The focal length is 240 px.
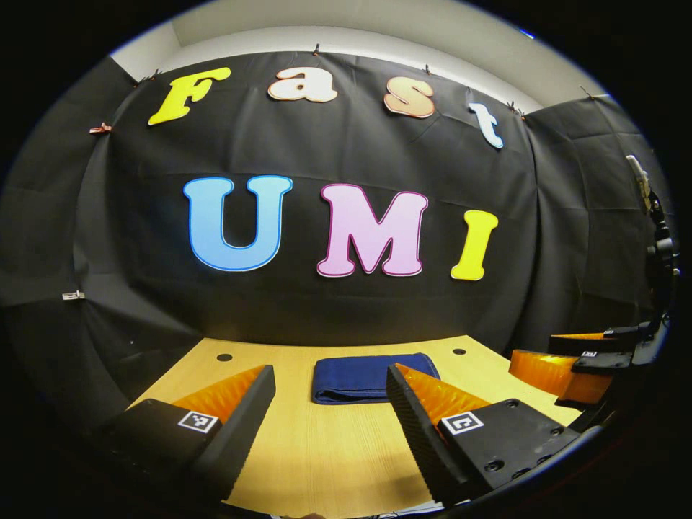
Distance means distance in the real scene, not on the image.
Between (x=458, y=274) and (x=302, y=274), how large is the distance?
564 millimetres

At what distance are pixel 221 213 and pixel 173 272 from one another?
0.273 m

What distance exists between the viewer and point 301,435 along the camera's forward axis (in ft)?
1.168

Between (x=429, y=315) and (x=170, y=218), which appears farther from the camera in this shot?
(x=429, y=315)

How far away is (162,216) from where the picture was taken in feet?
1.752

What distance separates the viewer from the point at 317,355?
0.720 m

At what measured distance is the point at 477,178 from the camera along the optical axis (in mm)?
718

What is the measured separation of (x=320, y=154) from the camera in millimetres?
613

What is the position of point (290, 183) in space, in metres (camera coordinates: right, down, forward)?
(-0.155, -0.247, 0.611)

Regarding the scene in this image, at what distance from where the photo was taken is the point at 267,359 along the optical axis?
2.168ft

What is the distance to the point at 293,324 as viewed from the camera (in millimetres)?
717

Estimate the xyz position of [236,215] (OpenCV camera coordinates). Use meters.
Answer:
(-0.311, -0.145, 0.593)

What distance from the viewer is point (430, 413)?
7.7 centimetres

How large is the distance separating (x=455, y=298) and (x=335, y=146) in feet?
2.431

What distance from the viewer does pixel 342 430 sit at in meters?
0.382

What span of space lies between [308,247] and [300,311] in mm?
234

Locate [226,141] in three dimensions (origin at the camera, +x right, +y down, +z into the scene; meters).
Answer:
(-0.349, -0.404, 0.537)

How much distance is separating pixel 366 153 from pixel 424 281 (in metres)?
0.513

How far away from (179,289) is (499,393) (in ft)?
3.501
